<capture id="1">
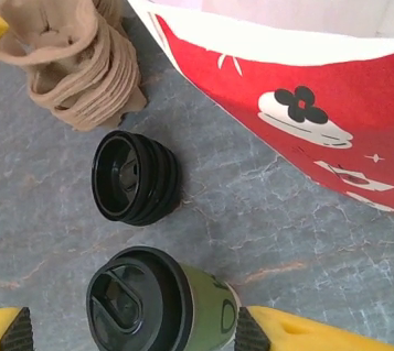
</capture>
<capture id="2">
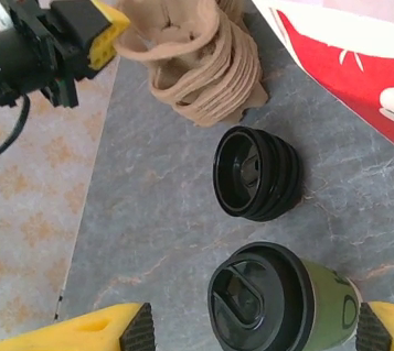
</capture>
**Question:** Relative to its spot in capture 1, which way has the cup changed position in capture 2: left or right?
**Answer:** right

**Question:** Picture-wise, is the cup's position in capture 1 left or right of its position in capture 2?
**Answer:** left

